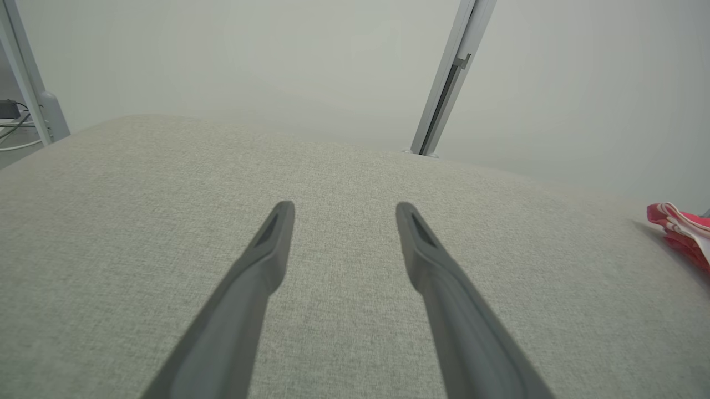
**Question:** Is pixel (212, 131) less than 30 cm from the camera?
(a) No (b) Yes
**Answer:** (a)

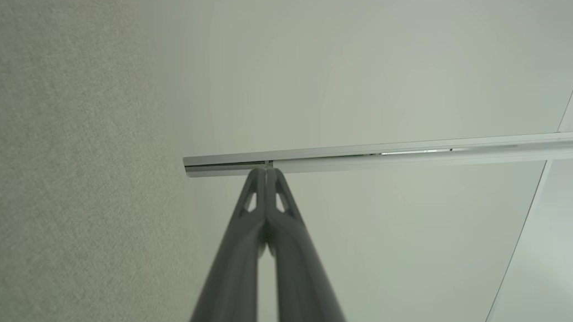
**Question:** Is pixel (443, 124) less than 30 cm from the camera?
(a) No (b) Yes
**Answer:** (a)

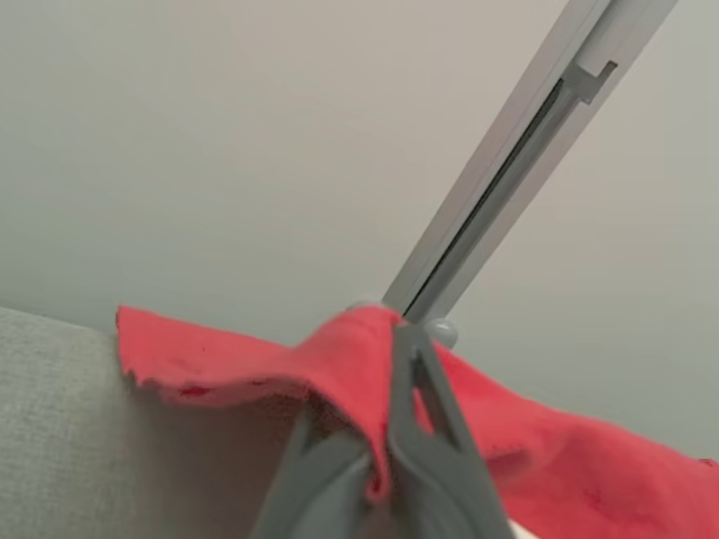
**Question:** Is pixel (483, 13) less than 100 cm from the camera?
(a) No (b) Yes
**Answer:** (b)

